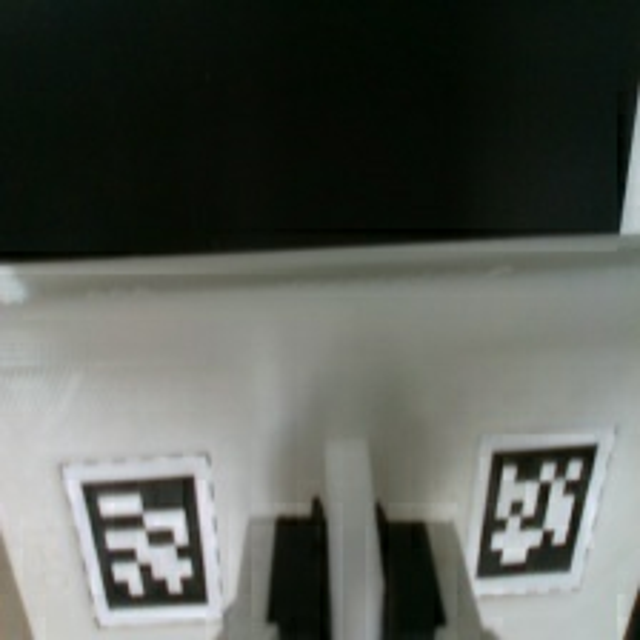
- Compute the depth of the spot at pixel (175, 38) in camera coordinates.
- 12.9 centimetres
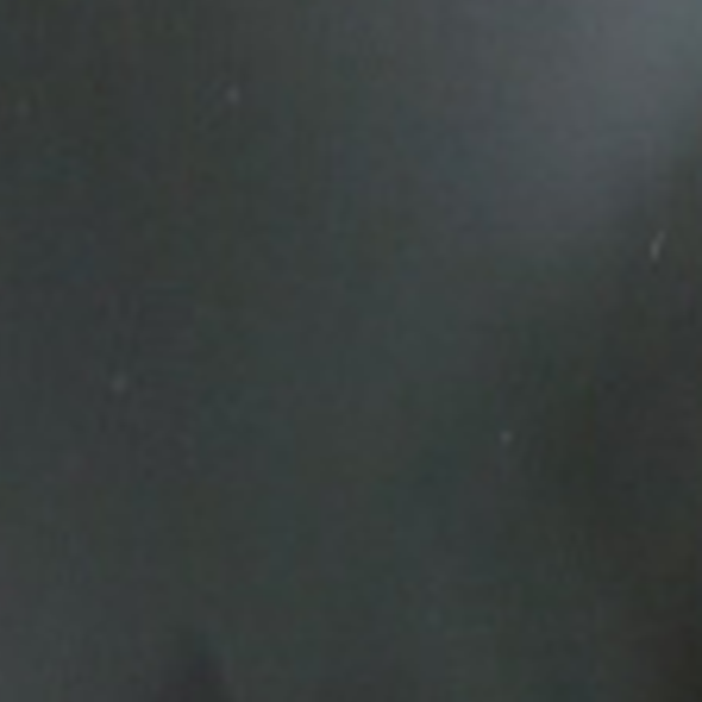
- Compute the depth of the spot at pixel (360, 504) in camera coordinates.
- 15.1 centimetres
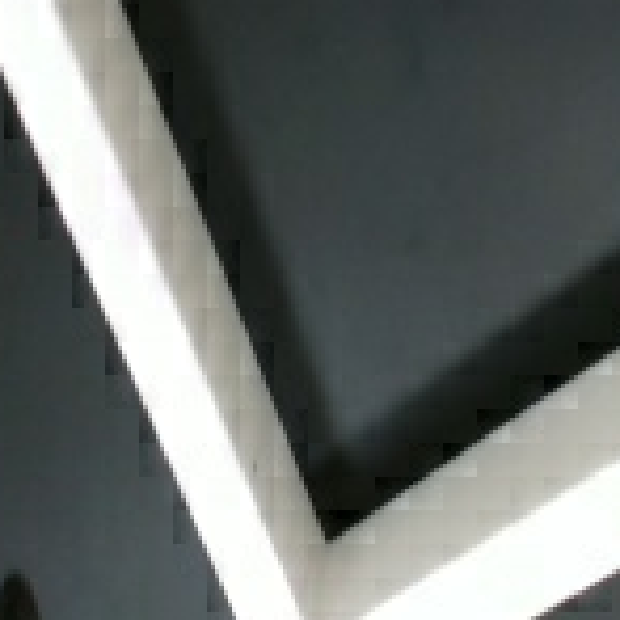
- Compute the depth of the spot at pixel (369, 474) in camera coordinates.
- 23.0 centimetres
